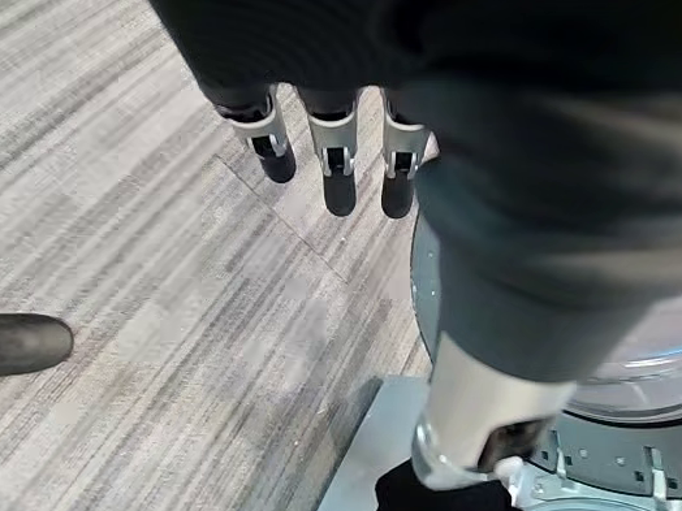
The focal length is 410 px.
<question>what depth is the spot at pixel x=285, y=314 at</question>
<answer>62.5 cm</answer>
